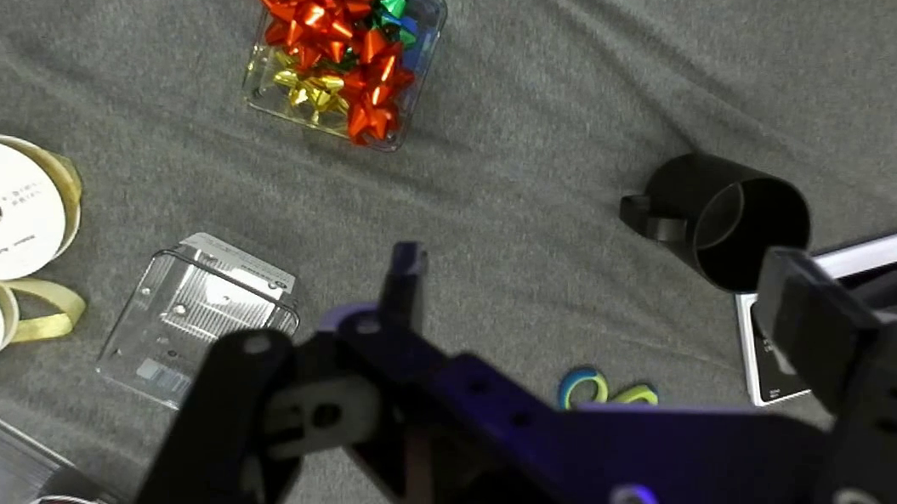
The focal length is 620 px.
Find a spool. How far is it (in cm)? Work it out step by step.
Location: (8, 184)
Edge pixels: (9, 137), (9, 279)
Size in pixels = 279 - 137 = 142 px
Physical size: about 10.0 cm
Depth = focal length * physical size / size in pixels = 620 * 10.0 / 142 = 43.7 cm
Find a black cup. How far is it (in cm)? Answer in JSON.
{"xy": [748, 209], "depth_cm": 44.8}
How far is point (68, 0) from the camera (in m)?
0.413
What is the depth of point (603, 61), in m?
0.448
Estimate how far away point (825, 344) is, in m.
0.132
